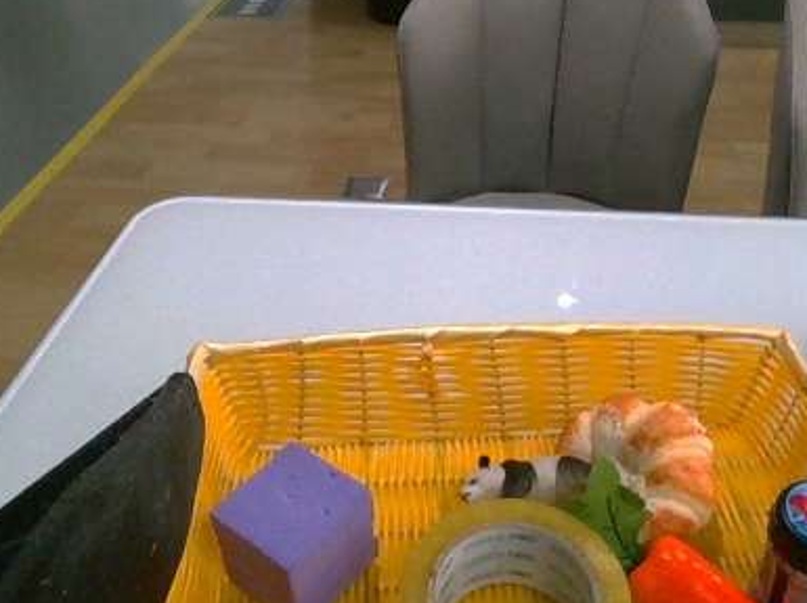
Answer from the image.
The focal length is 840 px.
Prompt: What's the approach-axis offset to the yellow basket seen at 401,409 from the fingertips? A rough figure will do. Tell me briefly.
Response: Estimated 320 mm.

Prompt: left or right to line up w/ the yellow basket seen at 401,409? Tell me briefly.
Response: Left, that's it.

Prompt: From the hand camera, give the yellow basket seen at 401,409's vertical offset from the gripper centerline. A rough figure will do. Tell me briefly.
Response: 289 mm down.

